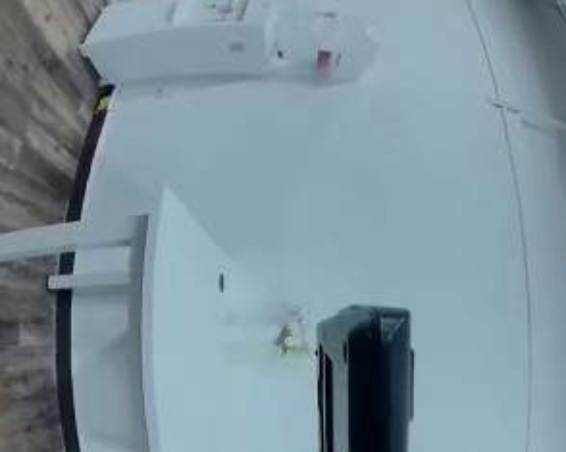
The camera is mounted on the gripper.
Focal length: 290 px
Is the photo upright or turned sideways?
Turned sideways

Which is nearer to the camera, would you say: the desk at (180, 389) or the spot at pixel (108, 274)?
Closer: the desk at (180, 389)

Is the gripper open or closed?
It can't be told from this view, as no separate fingers can be made out.

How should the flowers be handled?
Move them gently so the blooms aren't crushed.

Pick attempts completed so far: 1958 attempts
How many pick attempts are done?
1958 attempts

